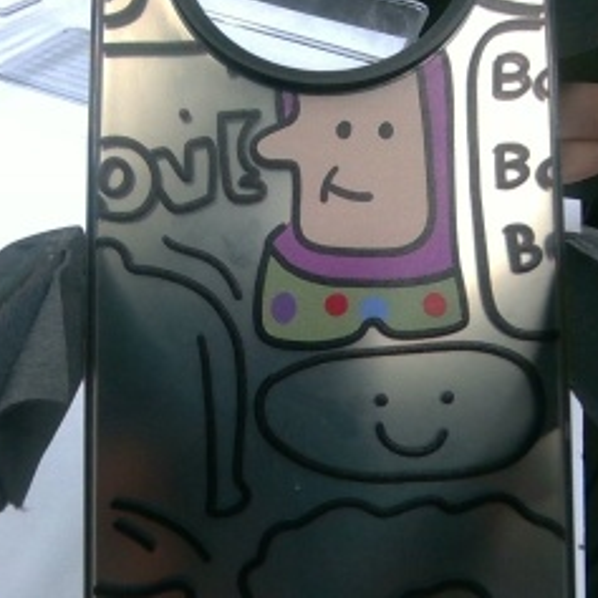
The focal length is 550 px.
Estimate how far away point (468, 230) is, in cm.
9.0
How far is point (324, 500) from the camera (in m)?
0.088
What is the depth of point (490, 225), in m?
0.090
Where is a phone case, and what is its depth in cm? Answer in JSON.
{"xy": [326, 397], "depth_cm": 8.9}
